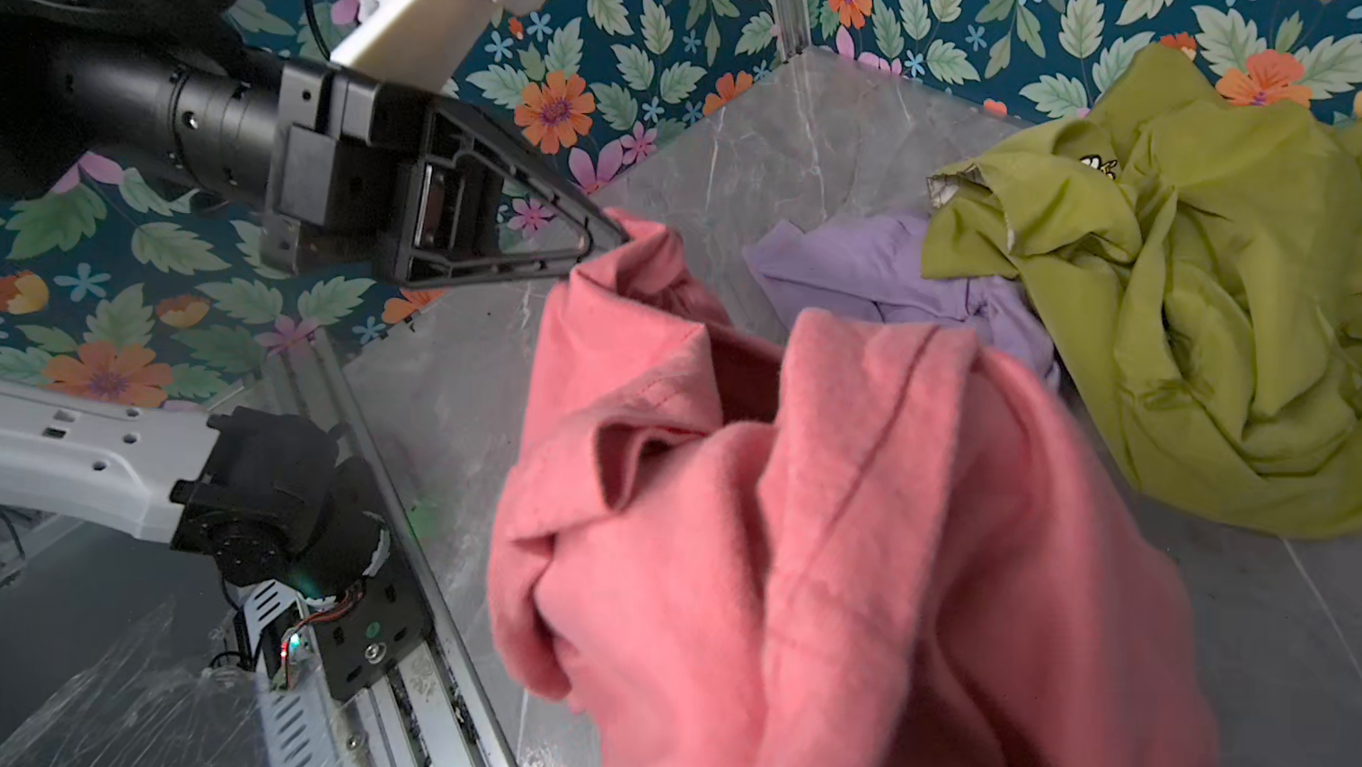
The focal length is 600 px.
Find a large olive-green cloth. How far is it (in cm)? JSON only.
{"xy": [1303, 370], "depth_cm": 34.5}
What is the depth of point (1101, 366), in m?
0.384
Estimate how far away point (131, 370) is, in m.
0.610
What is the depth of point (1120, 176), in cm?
46.9
